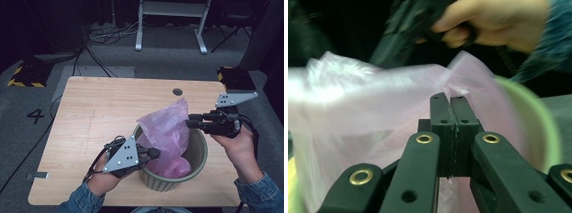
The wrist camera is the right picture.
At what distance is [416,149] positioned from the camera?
7.0 cm

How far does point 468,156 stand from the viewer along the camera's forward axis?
0.09 meters

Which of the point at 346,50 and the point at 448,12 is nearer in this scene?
the point at 448,12

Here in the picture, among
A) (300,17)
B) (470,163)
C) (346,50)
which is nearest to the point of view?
(470,163)

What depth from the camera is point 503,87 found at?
0.20m

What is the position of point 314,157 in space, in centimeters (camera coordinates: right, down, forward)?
(-9.5, 4.2, 15.7)

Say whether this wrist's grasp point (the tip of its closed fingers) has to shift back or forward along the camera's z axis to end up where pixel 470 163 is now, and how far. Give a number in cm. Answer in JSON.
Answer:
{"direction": "back", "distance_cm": 2.7}

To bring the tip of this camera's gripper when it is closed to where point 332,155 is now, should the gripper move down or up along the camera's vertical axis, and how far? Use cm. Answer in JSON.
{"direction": "down", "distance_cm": 3.3}

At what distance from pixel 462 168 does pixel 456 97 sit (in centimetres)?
5.3

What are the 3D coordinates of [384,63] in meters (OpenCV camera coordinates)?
(-0.047, -0.045, 0.200)

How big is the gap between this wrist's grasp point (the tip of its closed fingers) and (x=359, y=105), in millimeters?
88

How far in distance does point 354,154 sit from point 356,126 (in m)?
0.02

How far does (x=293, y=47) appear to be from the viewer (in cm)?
191.2

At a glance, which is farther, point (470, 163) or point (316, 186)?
point (316, 186)

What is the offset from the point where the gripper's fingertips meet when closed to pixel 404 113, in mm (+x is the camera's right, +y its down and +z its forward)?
(-32, -1, 52)

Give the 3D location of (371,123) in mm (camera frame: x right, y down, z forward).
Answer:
(-51, 14, 166)

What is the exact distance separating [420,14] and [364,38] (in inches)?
50.23

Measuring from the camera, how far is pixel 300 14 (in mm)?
1235

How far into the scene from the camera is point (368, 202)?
4.9 centimetres

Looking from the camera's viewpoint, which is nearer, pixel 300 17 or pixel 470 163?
pixel 470 163

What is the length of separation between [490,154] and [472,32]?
19.9 centimetres

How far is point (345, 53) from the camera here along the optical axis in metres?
1.48

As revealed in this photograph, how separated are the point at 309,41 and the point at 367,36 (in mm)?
419

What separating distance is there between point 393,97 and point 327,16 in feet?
4.77

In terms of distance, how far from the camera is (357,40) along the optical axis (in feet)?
4.46

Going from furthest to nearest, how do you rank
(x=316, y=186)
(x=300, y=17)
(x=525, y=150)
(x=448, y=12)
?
(x=300, y=17) → (x=448, y=12) → (x=525, y=150) → (x=316, y=186)

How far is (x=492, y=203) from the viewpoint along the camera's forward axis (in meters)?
0.07
